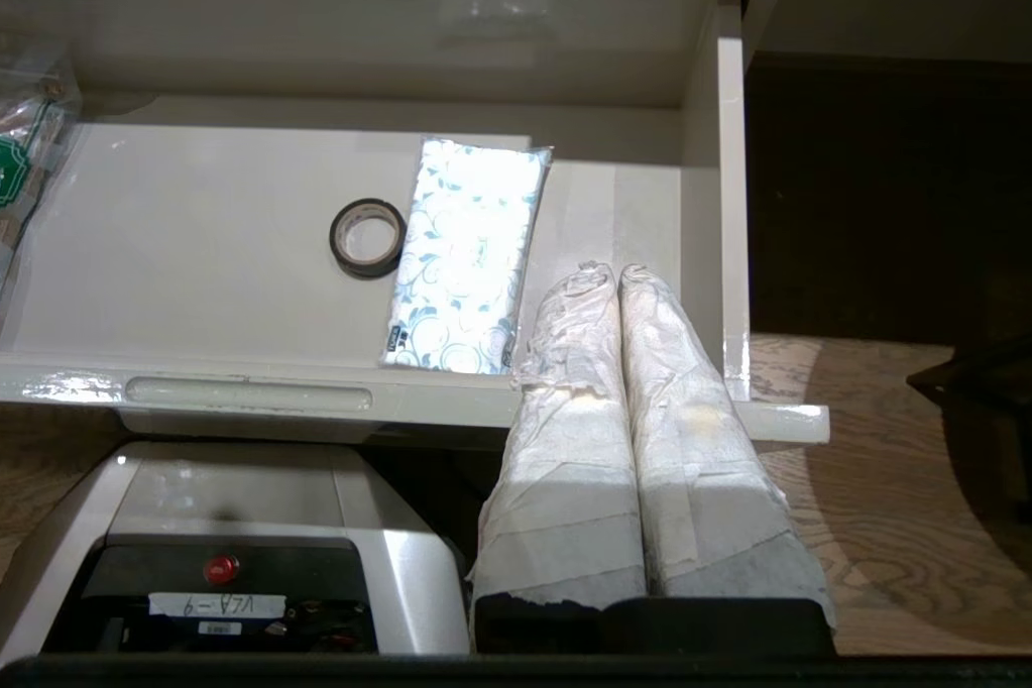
The tape roll located at (365, 210) is roughly 6.3 cm across.
The image puts the tape roll located at (365, 210) at a depth of 55.2 cm.
